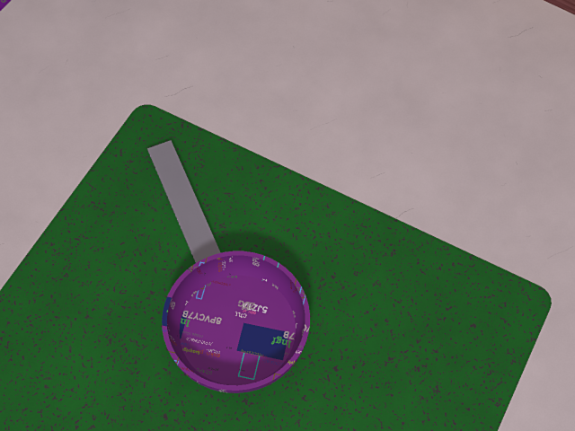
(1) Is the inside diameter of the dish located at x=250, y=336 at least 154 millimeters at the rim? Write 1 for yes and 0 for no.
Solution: 0
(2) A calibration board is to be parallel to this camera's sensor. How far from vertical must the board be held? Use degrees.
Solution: ~63 deg
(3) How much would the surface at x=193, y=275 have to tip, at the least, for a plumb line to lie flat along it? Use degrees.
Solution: ~11 deg
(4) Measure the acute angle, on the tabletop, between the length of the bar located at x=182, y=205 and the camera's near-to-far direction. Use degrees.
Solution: ~24 deg
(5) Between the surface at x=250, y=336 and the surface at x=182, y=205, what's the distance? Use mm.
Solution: ~118 millimeters
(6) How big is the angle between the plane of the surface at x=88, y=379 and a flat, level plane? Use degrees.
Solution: ~0 deg
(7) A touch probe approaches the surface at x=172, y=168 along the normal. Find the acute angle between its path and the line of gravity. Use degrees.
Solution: ~0 deg
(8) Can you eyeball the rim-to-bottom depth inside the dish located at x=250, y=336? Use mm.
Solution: ~21 millimeters
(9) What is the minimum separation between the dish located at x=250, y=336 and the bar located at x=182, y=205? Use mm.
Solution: ~10 millimeters
